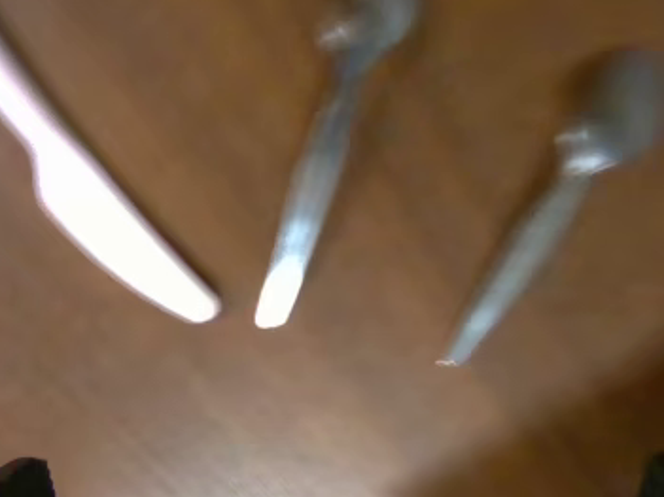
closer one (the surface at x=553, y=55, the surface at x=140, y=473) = The surface at x=553, y=55
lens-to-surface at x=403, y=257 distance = 9.0 inches
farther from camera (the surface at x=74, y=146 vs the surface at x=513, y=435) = The surface at x=513, y=435
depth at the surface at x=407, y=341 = 9.4 inches
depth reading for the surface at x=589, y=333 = 9.4 inches
